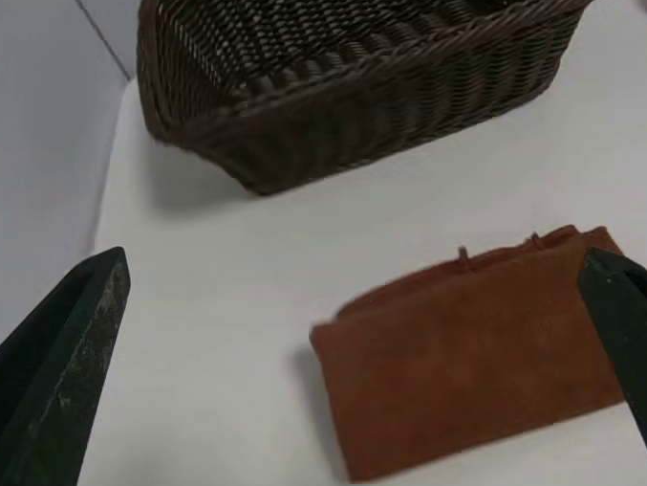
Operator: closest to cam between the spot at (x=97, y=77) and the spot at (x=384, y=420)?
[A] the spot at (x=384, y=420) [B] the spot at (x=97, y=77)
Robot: A
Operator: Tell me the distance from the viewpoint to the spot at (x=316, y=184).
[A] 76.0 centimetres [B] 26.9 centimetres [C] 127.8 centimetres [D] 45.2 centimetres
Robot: D
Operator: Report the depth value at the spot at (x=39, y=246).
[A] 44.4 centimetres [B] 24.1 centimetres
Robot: A
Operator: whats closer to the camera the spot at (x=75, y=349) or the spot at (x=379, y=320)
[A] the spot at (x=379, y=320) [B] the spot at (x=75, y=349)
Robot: B
